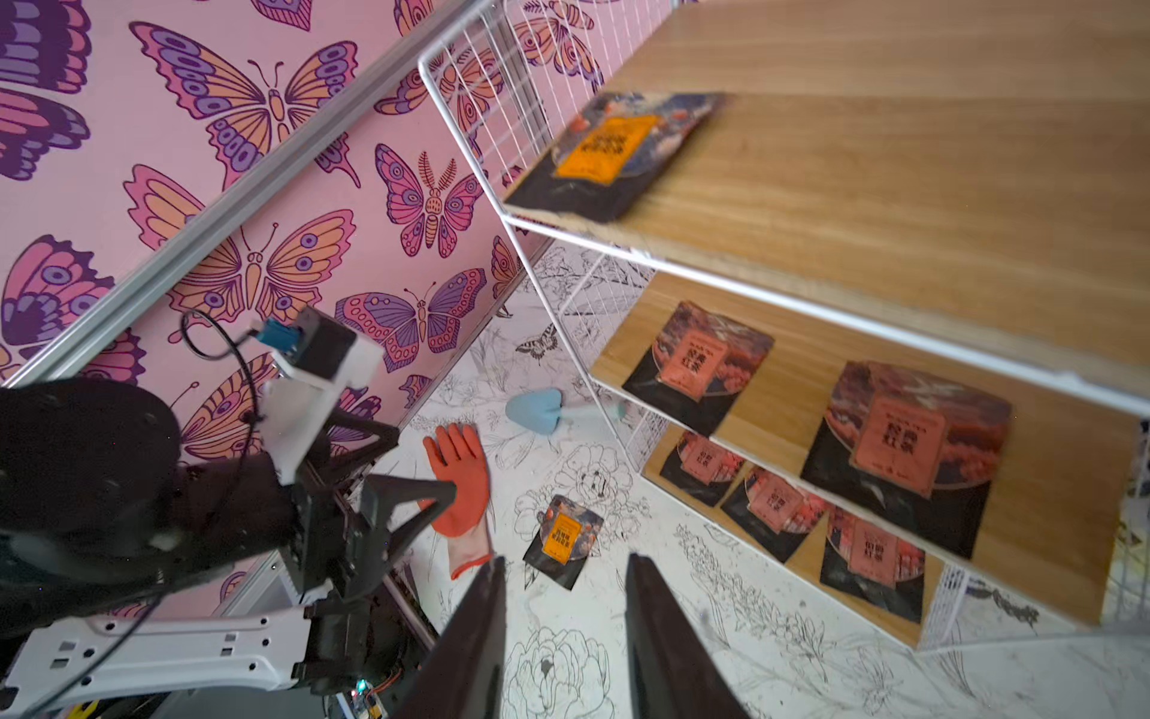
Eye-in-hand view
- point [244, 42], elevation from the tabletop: 0.487 meters
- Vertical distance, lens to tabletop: 0.532 meters
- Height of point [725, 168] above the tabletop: 0.418 meters
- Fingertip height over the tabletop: 0.431 meters
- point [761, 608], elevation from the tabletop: 0.000 meters
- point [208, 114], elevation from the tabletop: 0.459 meters
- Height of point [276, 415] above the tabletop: 0.393 meters
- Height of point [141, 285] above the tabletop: 0.391 meters
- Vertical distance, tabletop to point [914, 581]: 0.017 meters
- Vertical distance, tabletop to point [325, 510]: 0.358 meters
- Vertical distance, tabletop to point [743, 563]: 0.000 meters
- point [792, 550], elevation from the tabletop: 0.015 meters
